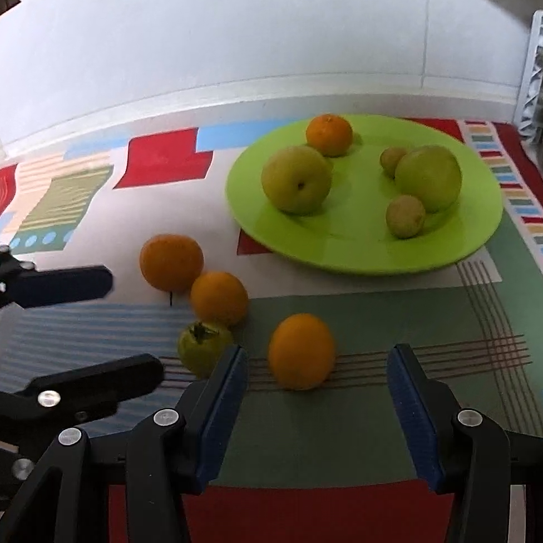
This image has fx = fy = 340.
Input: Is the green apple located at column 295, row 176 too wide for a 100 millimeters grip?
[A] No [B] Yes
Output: A
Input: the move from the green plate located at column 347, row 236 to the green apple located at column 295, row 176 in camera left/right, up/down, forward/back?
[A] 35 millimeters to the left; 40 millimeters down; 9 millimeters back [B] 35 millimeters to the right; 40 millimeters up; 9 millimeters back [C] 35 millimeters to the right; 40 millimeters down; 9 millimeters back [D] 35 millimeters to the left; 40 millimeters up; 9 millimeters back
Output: D
